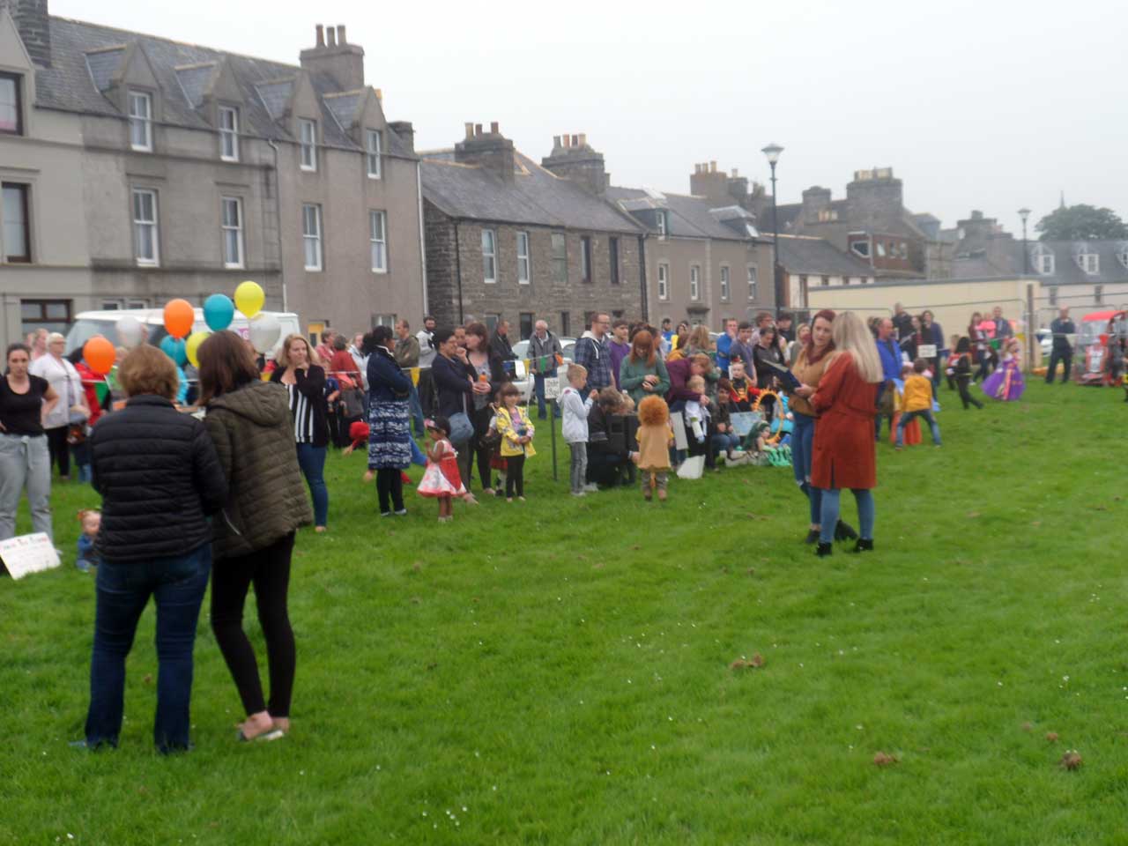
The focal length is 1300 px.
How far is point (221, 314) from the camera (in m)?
12.078
